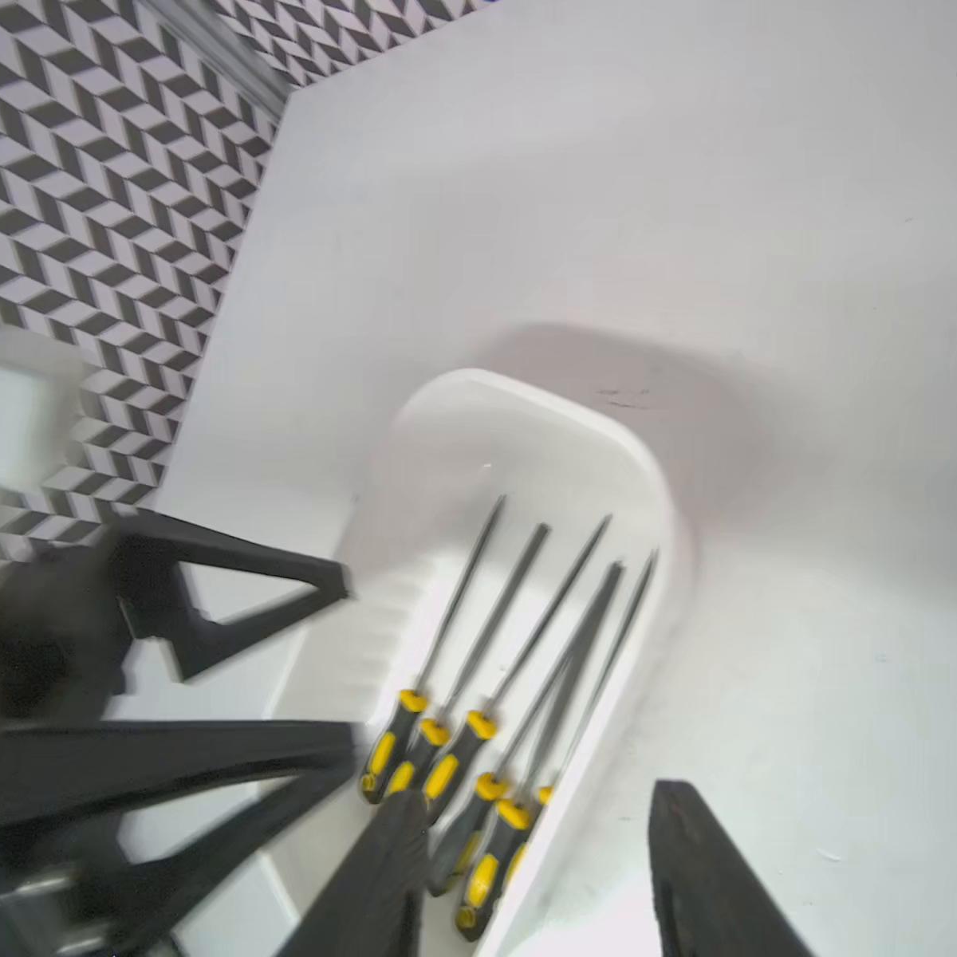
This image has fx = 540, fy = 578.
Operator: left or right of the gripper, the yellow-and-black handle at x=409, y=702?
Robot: The yellow-and-black handle at x=409, y=702? left.
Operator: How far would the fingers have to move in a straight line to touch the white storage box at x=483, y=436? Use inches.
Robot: Something like 8.6 inches.
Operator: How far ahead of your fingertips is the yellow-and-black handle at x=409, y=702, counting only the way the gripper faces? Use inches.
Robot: Around 5.8 inches to go.
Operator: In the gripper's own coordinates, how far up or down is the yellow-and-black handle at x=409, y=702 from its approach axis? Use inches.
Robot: It's 5.3 inches down in the gripper's frame.
